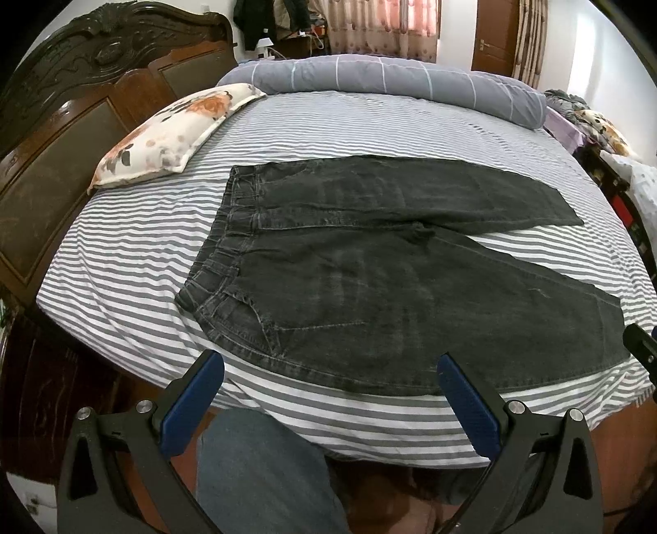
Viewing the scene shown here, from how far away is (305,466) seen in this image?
21.2cm

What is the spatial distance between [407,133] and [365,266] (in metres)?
0.466

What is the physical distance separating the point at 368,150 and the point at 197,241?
0.399m

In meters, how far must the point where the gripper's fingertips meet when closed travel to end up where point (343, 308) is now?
0.165

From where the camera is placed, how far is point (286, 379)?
0.263 m

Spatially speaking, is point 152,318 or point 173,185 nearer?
point 152,318

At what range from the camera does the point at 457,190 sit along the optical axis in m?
0.423

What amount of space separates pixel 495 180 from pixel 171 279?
658mm

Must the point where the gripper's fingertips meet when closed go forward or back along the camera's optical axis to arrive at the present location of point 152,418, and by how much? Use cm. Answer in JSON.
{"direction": "back", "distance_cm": 7.1}

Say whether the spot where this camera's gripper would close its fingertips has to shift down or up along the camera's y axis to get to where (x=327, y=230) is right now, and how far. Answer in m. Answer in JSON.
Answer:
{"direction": "up", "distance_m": 0.103}

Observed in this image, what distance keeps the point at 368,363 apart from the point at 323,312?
78 mm

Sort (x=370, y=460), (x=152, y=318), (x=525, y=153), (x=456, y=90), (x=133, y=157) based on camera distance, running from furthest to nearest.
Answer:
(x=456, y=90)
(x=525, y=153)
(x=133, y=157)
(x=152, y=318)
(x=370, y=460)

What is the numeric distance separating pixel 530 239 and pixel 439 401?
341 millimetres

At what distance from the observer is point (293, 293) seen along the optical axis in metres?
0.306

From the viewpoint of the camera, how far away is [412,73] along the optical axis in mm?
741

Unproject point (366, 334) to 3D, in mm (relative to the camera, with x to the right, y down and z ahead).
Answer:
(41, 64, 280)

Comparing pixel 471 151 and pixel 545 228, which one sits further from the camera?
pixel 471 151

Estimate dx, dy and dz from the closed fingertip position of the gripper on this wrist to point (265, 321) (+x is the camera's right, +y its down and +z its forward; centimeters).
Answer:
(-7.5, 1.5, 15.2)

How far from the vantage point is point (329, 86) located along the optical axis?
81.2 cm

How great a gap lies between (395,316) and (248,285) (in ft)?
0.612

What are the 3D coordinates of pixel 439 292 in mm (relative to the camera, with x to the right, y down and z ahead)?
(142, 19, 308)

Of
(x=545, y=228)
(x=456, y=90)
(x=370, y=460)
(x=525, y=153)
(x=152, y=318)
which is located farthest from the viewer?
(x=456, y=90)

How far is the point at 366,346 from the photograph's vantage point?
0.274m

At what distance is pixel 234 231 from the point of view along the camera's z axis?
1.196 ft

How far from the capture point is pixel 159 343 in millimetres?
283

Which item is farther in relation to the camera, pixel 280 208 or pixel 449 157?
pixel 449 157

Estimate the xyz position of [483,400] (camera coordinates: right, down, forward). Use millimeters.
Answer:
(54, 44, 70)
